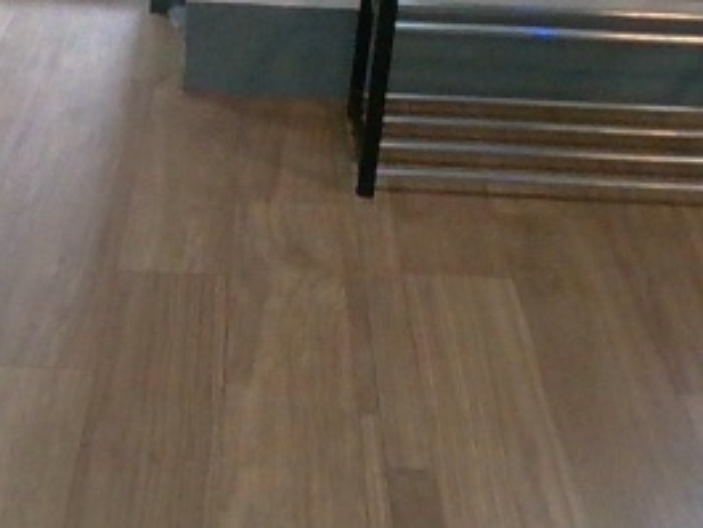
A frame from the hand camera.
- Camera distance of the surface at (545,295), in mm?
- 969mm
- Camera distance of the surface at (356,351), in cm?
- 88.2cm
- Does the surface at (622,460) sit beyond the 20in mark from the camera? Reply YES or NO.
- YES
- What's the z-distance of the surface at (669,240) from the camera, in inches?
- 41.8in
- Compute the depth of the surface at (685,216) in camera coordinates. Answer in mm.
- 1100mm
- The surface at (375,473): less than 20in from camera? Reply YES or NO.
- NO
